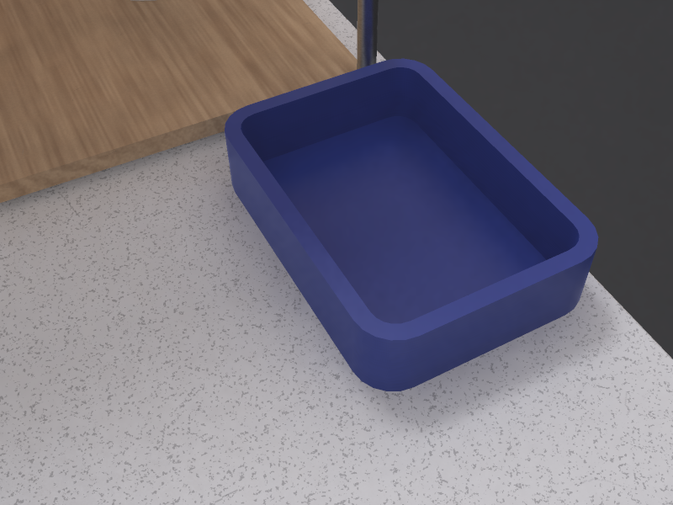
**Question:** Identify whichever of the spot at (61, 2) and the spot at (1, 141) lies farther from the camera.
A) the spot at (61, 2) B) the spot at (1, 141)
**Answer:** A)

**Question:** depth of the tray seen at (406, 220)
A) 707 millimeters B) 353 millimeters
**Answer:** B)

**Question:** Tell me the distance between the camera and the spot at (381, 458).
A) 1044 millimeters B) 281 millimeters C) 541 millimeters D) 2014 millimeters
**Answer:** B)

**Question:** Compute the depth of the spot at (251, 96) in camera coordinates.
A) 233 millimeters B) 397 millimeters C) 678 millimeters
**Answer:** B)

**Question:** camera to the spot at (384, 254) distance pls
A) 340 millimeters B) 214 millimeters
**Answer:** A)

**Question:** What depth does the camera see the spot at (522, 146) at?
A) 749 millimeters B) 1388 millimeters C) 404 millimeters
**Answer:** B)

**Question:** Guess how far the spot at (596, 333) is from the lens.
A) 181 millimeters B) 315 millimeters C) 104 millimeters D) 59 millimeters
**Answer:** B)

